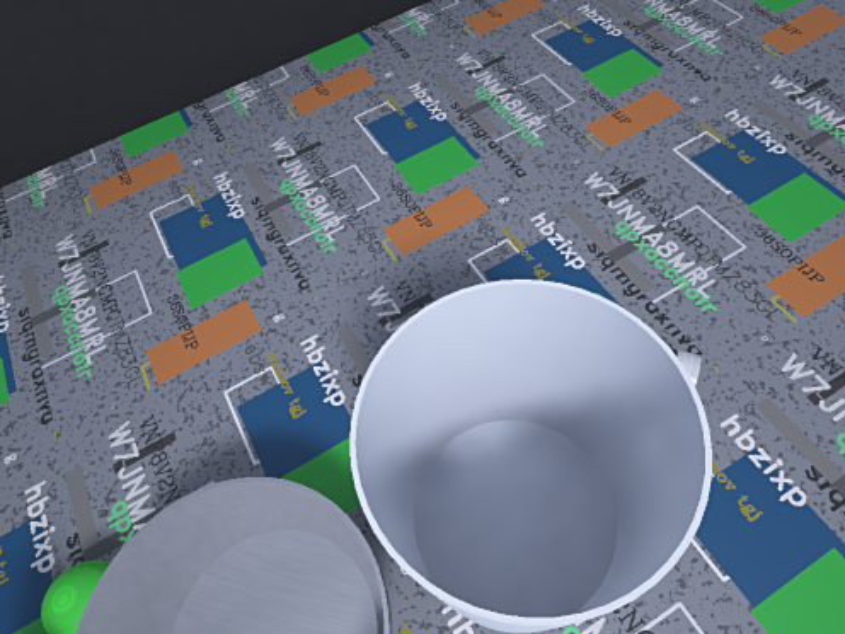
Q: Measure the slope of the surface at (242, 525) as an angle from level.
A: 70 degrees
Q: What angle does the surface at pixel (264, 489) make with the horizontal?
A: 83 degrees
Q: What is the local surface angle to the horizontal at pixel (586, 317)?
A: 90 degrees
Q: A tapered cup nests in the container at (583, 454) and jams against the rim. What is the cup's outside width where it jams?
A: 12.0 cm
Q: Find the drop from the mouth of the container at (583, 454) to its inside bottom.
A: 15.3 cm
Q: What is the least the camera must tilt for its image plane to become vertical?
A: 58 degrees
